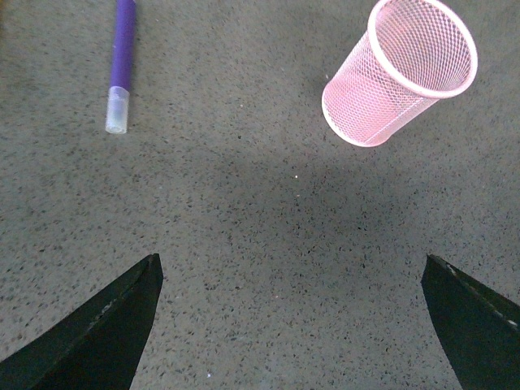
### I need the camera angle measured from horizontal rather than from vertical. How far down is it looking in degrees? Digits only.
67

